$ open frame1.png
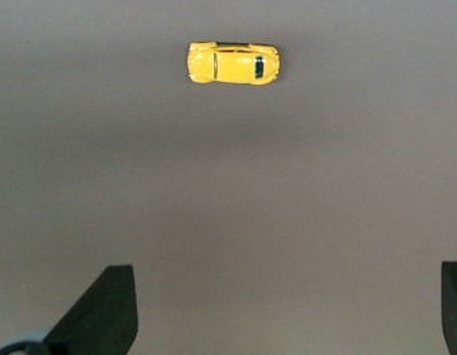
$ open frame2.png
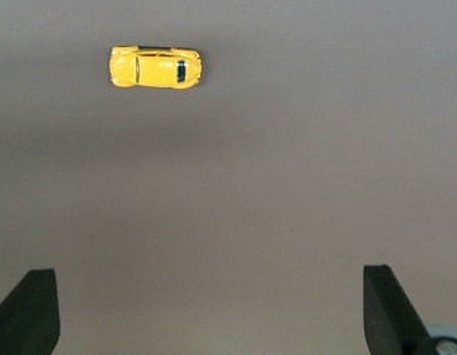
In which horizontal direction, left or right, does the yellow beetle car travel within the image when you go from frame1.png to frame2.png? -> left
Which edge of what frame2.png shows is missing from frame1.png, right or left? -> right
